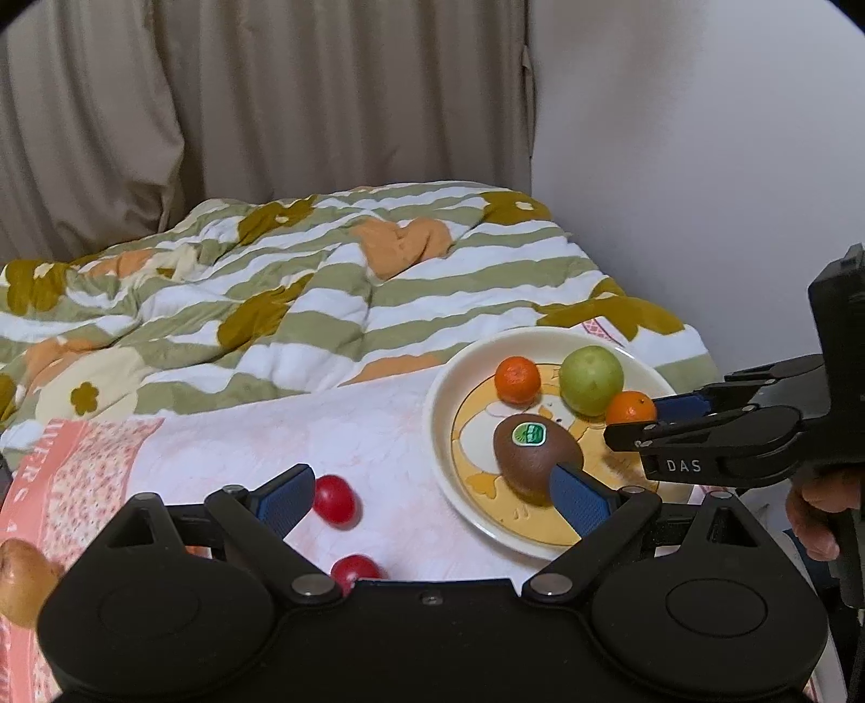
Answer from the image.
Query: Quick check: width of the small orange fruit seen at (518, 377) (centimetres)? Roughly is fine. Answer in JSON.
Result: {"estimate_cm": 4}
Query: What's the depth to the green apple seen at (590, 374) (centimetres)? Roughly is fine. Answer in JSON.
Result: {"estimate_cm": 28}
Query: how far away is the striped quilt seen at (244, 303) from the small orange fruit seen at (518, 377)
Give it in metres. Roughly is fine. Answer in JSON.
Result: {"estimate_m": 0.62}
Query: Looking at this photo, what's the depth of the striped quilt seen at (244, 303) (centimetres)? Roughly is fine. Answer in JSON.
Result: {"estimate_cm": 72}
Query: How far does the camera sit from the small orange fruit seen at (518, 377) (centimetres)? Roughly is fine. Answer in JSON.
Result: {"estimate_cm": 30}
